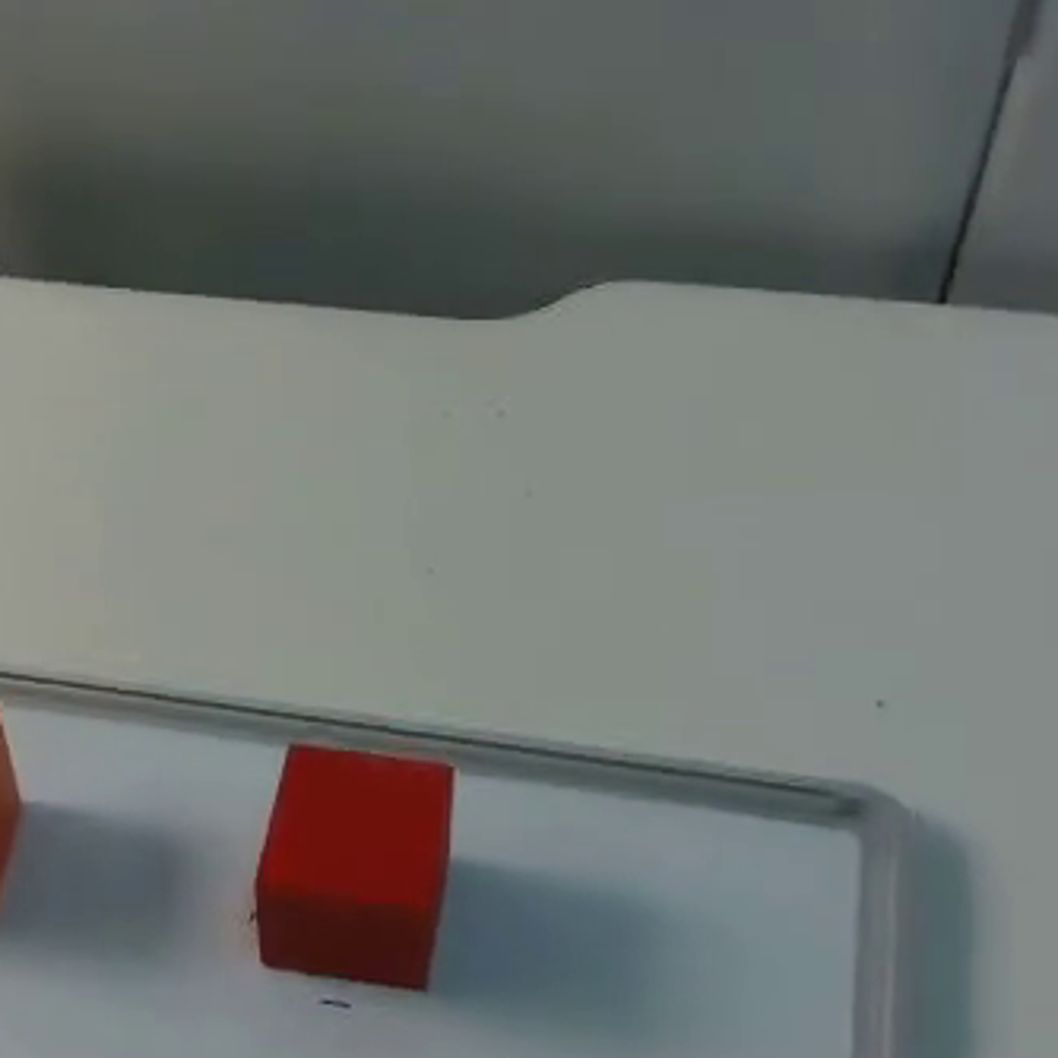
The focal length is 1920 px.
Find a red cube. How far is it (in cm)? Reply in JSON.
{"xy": [353, 875], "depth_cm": 53.2}
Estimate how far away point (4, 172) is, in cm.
82.1
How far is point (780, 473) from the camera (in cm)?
68.8
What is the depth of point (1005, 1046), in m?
0.554
